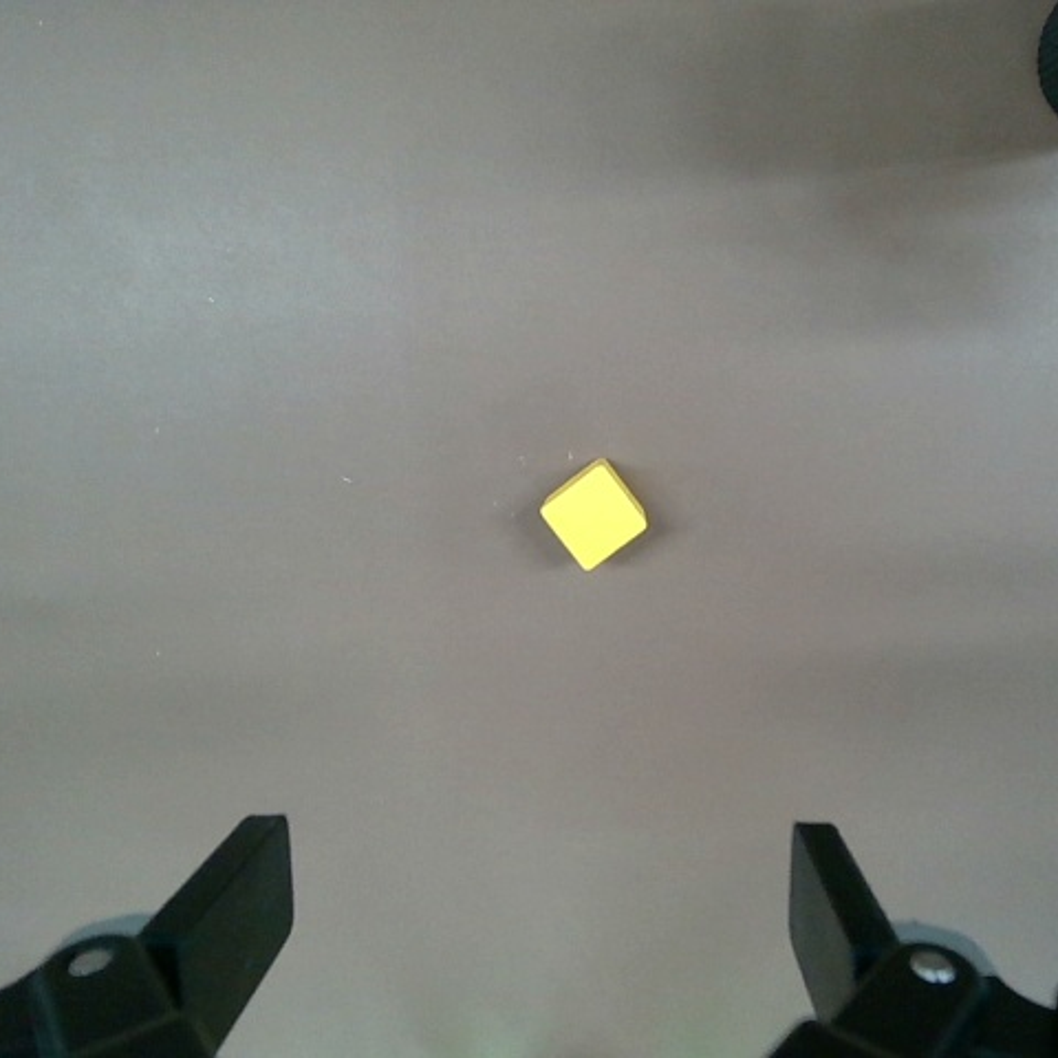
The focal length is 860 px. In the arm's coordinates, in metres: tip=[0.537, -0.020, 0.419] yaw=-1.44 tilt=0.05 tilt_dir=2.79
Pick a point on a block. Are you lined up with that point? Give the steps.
Block: pixel (591, 512)
Spot straight below the gripper: (595, 532)
Gap right in the image ≈ -0.002 m
Gap up in the image ≈ 0.012 m
Image right, in the arm's axes = (cos(yaw), sin(yaw)) = (cos(-1.44), sin(-1.44)) = (0.130, -0.991)
Image up, in the arm's axes = (-sin(yaw), cos(yaw)) = (0.991, 0.130)
Move = gap right × image right + gap up × image up = -0.002 × (0.130, -0.991) + 0.012 × (0.991, 0.130) = (0.012, 0.004) m
Target = tip + move = (0.537, -0.020) + (0.012, 0.004) = (0.549, -0.016) m
Distance to move = √(0.012² + 0.004²) = 0.013 m
Lined up (within 0.02 m)? 0.013 < 0.02, so yes
